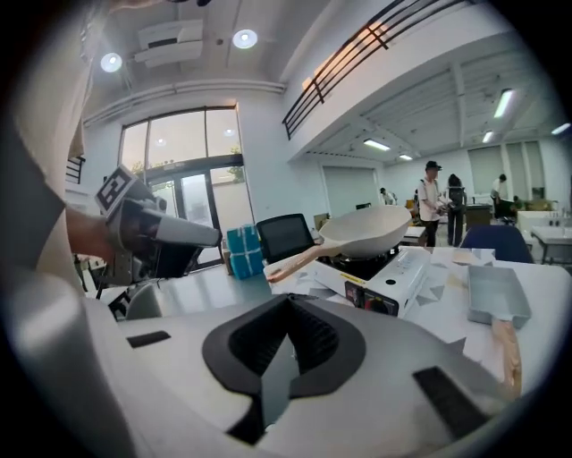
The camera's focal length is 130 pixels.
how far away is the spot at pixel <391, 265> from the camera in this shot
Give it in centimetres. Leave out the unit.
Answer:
30.7
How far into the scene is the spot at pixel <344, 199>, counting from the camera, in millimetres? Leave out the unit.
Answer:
4490
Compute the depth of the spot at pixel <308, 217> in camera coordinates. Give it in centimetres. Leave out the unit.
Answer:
391.0
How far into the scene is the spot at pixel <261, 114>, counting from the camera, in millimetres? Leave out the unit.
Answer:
3227
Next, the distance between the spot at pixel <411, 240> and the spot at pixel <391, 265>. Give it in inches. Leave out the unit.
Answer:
65.7
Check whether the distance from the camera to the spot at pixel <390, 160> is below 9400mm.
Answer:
yes
